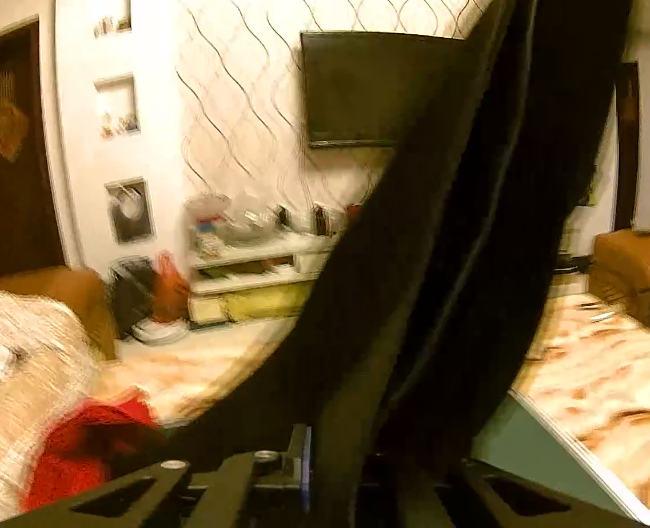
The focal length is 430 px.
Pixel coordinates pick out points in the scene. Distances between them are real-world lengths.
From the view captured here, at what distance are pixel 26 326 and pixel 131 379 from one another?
781mm

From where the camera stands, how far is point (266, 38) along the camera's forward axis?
2.22 metres

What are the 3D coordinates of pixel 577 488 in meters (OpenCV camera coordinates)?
(0.328, 0.274, 0.416)

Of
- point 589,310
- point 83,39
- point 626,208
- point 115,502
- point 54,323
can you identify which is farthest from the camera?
point 626,208

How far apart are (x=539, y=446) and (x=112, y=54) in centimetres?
272.7

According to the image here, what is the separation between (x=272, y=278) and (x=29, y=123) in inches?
76.73

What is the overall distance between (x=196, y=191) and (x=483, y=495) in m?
2.55

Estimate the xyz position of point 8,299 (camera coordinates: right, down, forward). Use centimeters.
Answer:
(-120.9, 9.1, 129.8)

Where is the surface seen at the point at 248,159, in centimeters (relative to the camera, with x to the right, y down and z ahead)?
(-44.1, -62.4, 243.0)

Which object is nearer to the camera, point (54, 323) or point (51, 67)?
point (54, 323)

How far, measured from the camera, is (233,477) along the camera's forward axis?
82 millimetres

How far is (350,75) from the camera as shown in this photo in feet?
7.37

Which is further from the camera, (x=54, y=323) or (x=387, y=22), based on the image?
(x=387, y=22)

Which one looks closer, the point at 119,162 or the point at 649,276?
the point at 649,276

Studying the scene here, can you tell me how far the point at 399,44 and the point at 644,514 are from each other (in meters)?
2.48

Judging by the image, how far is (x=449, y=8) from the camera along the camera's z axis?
2.29 m

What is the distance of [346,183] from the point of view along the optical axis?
252.9 cm

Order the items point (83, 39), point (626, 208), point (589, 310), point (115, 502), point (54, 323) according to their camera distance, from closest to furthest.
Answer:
1. point (115, 502)
2. point (589, 310)
3. point (54, 323)
4. point (83, 39)
5. point (626, 208)

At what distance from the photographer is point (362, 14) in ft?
7.36

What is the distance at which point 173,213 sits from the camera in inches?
96.74

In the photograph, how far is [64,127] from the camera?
2.19 meters

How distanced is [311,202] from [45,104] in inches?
73.67

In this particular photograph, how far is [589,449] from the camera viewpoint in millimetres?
513
